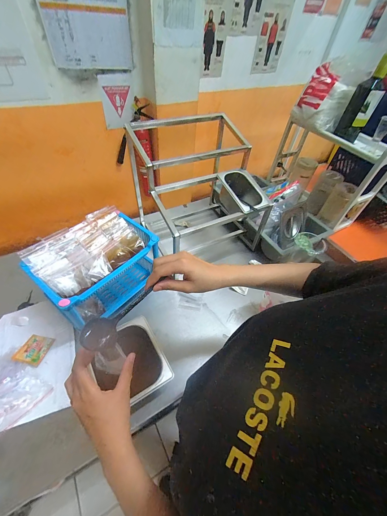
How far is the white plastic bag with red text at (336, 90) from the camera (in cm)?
75.0
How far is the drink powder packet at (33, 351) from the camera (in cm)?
60.1
